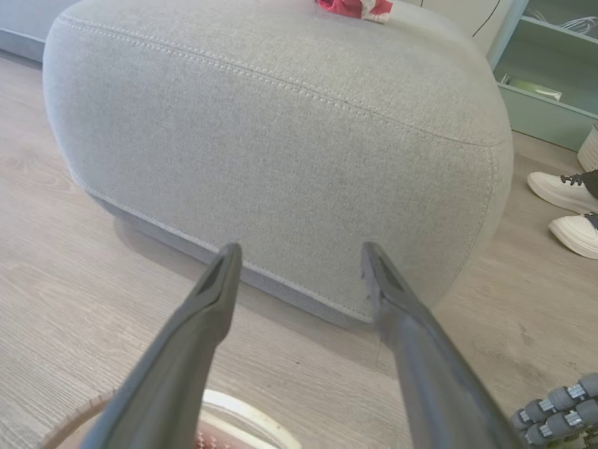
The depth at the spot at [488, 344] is 497 millimeters.
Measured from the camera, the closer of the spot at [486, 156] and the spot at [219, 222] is the spot at [486, 156].
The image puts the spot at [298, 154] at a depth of 268 millimeters.
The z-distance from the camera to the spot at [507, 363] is 475 millimeters.
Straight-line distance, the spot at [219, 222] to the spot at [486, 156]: 275 millimeters.
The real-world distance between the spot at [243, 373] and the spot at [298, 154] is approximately 298 millimeters.
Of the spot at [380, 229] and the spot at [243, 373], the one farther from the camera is the spot at [243, 373].
